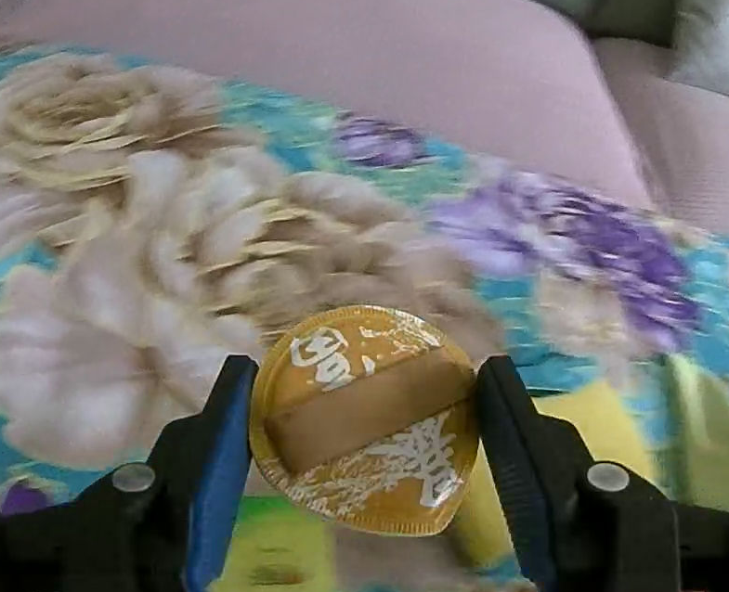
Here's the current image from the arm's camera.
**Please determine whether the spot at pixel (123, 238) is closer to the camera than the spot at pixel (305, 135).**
Yes

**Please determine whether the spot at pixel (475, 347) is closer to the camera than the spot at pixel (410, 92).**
Yes

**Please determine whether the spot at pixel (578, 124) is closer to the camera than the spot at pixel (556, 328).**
No

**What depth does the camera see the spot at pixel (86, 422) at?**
22.5 cm

